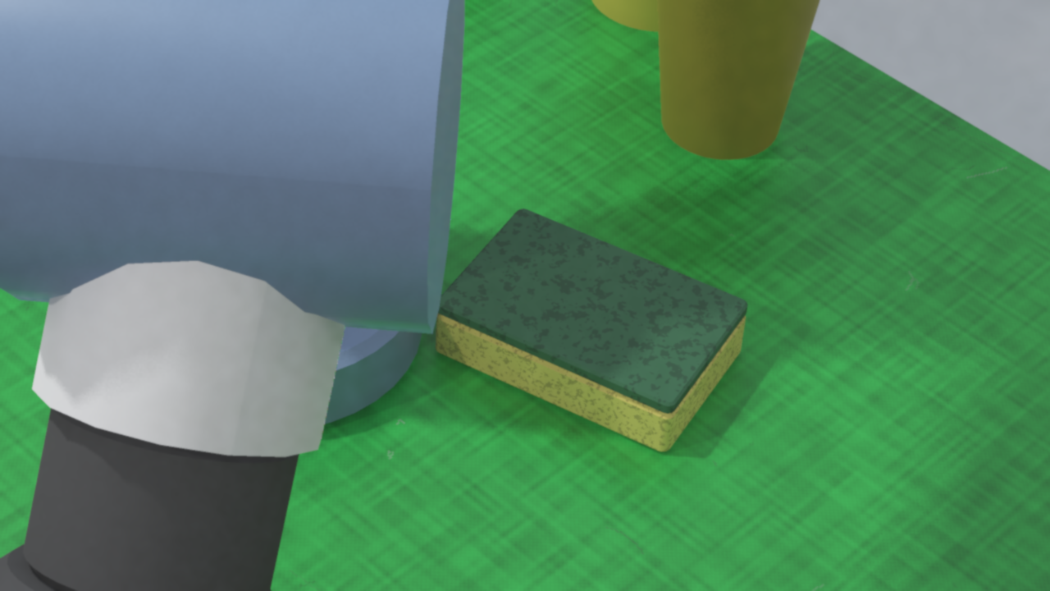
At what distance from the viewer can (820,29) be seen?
2.169 m

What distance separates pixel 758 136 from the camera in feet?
3.205

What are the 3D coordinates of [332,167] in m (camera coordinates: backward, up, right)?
(-0.477, 0.027, -0.041)

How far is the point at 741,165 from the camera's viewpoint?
38.60 inches

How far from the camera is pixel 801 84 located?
1024 mm

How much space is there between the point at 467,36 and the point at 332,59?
1.854 ft

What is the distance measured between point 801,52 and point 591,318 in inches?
6.72

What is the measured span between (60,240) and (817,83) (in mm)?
592

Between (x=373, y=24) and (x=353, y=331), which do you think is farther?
(x=353, y=331)

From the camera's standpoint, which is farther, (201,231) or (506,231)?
(506,231)

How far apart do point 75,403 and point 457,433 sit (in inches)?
14.34

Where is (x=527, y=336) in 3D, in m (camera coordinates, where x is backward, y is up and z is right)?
(-0.858, -0.016, 0.001)

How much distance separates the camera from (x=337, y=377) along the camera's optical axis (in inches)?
33.04

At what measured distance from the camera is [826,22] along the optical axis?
7.145ft

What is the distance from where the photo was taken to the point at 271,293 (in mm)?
497

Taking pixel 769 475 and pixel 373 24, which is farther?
pixel 769 475

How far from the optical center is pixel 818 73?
103.0 cm
